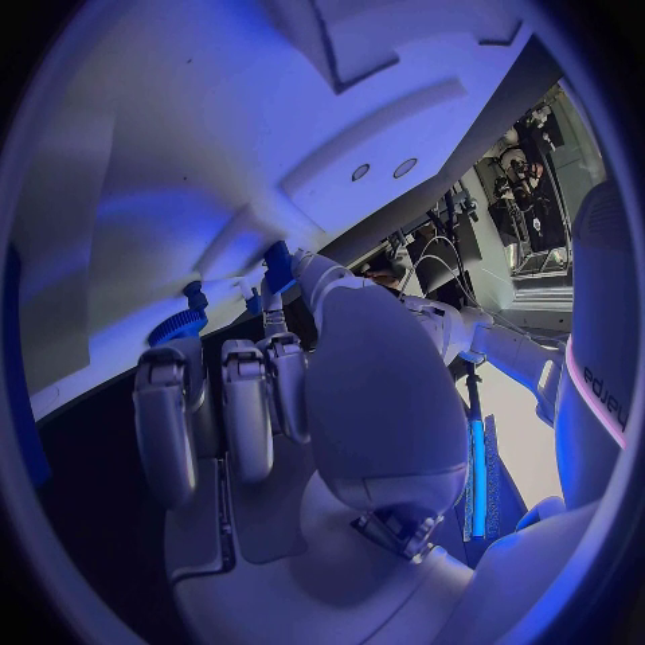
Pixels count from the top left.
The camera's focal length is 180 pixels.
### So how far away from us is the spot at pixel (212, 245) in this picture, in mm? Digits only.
89

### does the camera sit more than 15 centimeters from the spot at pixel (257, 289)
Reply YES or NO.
YES

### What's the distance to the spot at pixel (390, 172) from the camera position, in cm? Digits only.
11.0

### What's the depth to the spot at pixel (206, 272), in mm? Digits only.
97

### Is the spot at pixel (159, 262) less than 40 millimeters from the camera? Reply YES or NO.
NO

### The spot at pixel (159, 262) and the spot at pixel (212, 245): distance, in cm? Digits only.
3.1

